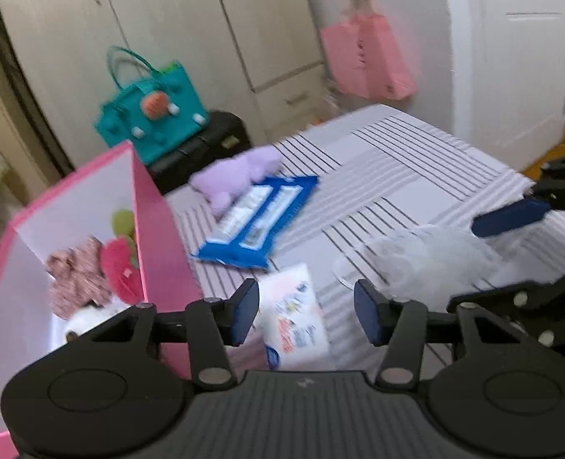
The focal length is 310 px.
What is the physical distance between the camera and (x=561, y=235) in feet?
0.64

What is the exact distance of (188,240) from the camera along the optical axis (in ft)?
1.10

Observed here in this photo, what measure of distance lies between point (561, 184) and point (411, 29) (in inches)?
31.19

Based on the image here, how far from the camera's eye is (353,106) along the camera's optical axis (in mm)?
1111

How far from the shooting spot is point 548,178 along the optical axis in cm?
14.1

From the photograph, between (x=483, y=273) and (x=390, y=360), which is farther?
(x=483, y=273)

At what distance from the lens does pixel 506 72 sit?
701 millimetres

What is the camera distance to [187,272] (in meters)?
0.28

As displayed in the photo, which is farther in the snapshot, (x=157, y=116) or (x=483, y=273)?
(x=157, y=116)

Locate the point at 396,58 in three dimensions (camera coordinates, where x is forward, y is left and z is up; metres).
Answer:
(0.754, -0.322, 0.492)

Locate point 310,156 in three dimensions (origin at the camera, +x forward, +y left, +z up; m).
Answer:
(0.391, -0.035, 0.094)

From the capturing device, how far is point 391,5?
0.68m

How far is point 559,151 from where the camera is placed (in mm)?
1055

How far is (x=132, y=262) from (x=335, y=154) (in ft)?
0.88

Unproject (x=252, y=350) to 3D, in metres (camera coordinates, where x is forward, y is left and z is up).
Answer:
(0.218, 0.023, -0.090)

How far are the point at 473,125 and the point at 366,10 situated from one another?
484 mm

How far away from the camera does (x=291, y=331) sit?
0.20m

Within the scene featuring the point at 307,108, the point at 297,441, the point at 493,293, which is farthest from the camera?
the point at 307,108

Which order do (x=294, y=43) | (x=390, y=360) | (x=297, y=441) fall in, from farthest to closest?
1. (x=294, y=43)
2. (x=390, y=360)
3. (x=297, y=441)

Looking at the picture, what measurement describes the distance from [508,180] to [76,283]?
48.1 cm

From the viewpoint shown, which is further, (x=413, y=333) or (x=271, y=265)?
(x=271, y=265)

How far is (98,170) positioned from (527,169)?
152.2 centimetres

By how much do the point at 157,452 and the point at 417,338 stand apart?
0.225 feet
